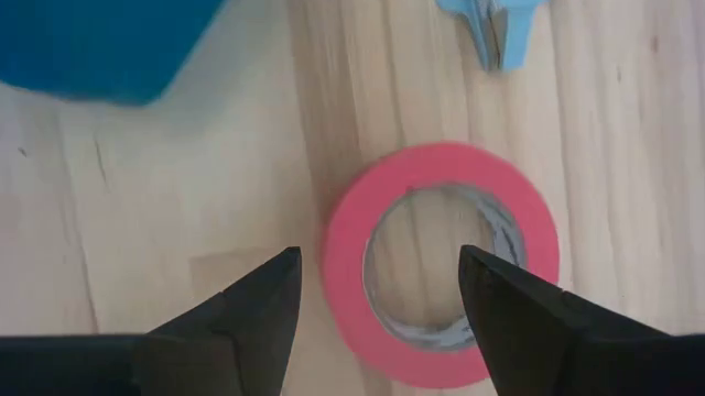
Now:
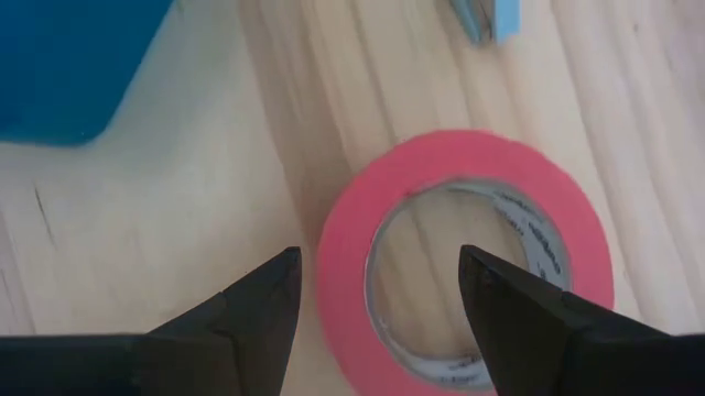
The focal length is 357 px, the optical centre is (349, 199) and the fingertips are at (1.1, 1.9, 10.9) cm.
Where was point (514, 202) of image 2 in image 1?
[493, 209]
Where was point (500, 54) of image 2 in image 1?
[503, 80]
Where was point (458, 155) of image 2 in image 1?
[455, 164]
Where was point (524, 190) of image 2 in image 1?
[504, 202]
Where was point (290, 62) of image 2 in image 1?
[325, 59]
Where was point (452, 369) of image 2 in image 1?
[423, 333]
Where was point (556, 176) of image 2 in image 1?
[530, 193]
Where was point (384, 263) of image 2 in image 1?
[380, 246]
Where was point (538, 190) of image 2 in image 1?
[513, 202]
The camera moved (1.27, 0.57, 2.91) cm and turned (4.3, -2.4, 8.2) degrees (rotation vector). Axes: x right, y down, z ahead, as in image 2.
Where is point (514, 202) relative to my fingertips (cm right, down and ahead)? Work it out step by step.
Match in image 1: (493, 209)
Lens distortion: small, but the shift is too small to rely on once the turn is undone
Depth by eye ≈ 14.4 cm
Right of the camera = (x - centre x) · depth / focal length = (514 - 349) · 14.4 / 357 = 6.7 cm
Down from the camera = (y - centre y) · depth / focal length = (202 - 199) · 14.4 / 357 = 0.1 cm
From the fingertips = (right, down, depth) - fingertips = (6.7, 0.1, 14.4) - (1.1, 1.9, 10.9) = (5.6, -1.8, 3.5) cm
Between the fingers? no
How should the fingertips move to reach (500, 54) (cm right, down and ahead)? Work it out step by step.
Match in image 1: (503, 80)
Lens distortion: small
With the camera's turn undone = (503, 80) rotated by (-4.3, 2.4, -8.2) degrees = (500, 86)
Parallax in y = 86 - 54 = 32 px
Pixels from centre = 86 - 199 = -113 px
Depth = (focal length · move down - pixels from centre · move ahead) / parallax = (357 · 0.57 - (-113) · 2.91) / 32 = (203.49 - (-328.83)) / 32 = 532.32 / 32 = 16.6 cm
Right of the camera = (x - centre x) · depth / focal length = (500 - 349) · 16.6 / 357 = 7.0 cm
Down from the camera = (y - centre y) · depth / focal length = (54 - 199) · 16.6 / 357 = -6.7 cm
From the fingertips = (right, down, depth) - fingertips = (7.0, -6.7, 16.6) - (1.1, 1.9, 10.9) = (5.9, -8.6, 5.7) cm
Between the fingers? no
